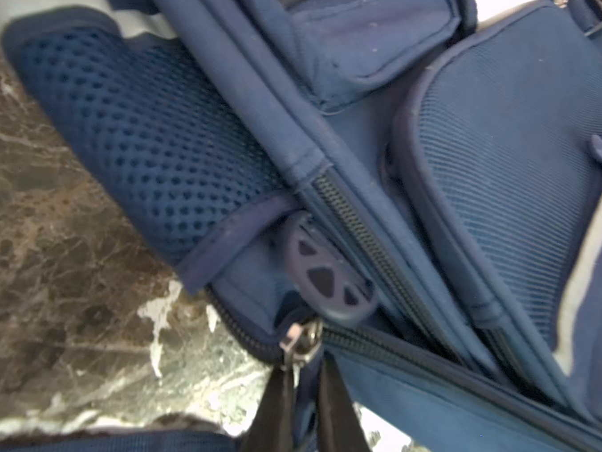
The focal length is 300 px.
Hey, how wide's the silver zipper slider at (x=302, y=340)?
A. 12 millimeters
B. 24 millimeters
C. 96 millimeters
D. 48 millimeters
A
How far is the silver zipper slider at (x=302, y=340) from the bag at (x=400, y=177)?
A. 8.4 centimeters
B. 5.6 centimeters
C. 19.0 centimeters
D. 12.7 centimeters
B
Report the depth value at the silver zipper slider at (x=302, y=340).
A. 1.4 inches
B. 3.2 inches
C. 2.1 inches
B
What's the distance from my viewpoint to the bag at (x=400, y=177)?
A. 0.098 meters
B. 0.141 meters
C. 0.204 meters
A
